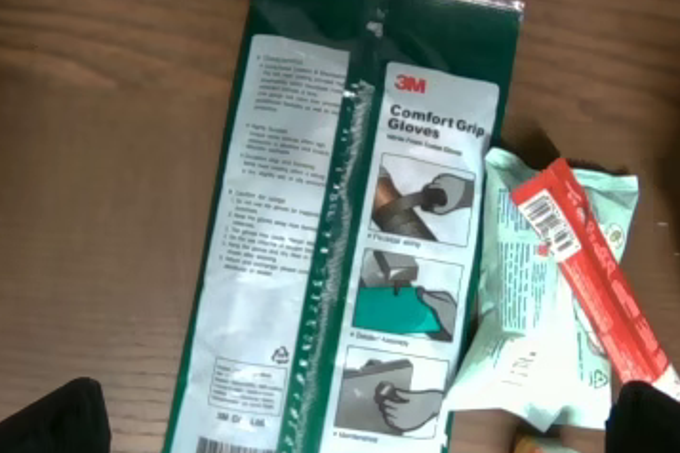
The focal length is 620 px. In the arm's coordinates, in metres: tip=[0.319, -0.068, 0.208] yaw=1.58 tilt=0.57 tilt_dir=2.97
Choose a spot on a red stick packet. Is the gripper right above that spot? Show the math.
Red stick packet: pixel (549, 196)
Where the gripper would land: (302, 311)
Offset right in the picture ≈ 0.112 m
Offset up in the picture ≈ 0.054 m
Picture right, in the arm's axes = (cos(yaw), sin(yaw)) = (cos(1.58), sin(1.58)) = (-0.009, 1.000)
Picture up, in the arm's axes = (-sin(yaw), cos(yaw)) = (-1.000, -0.009)
Move = offset right × picture right + offset up × picture up = 0.112 × (-0.009, 1.000) + 0.054 × (-1.000, -0.009) = (-0.055, 0.112) m
Goal = tip + move = (0.319, -0.068) + (-0.055, 0.112) = (0.264, 0.044) m
Length of the move = √((-0.055)² + 0.112²) = 0.125 m
Lined up (within 0.02 m)? 0.125 ≥ 0.02, so no
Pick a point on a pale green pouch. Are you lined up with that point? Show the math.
Pale green pouch: pixel (536, 368)
Where the gripper would land: (302, 311)
Offset right in the picture ≈ 0.107 m
Offset up in the picture ≈ -0.025 m
Picture right, in the arm's axes = (cos(yaw), sin(yaw)) = (cos(1.58), sin(1.58)) = (-0.009, 1.000)
Picture up, in the arm's axes = (-sin(yaw), cos(yaw)) = (-1.000, -0.009)
Move = offset right × picture right + offset up × picture up = 0.107 × (-0.009, 1.000) + (-0.025) × (-1.000, -0.009) = (0.024, 0.107) m
Goal = tip + move = (0.319, -0.068) + (0.024, 0.107) = (0.343, 0.039) m
Length of the move = √(0.024² + 0.107²) = 0.110 m
Lined up (within 0.02 m)? 0.110 ≥ 0.02, so no
